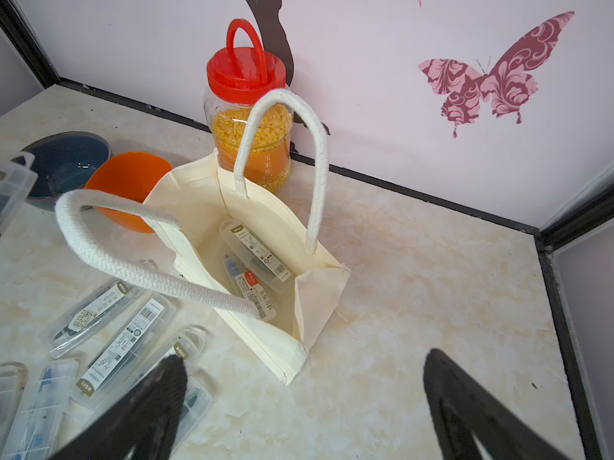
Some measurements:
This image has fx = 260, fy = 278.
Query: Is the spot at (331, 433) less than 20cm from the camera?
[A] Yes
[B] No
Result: [B]
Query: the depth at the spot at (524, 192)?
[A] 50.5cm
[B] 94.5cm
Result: [A]
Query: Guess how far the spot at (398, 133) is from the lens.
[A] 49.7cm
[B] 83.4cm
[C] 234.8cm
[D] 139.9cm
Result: [A]
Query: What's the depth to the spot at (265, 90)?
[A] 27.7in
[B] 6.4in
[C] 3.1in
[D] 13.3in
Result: [D]
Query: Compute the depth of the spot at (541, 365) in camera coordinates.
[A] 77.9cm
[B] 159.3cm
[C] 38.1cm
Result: [C]
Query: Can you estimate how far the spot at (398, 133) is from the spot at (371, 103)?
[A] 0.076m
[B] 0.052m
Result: [A]
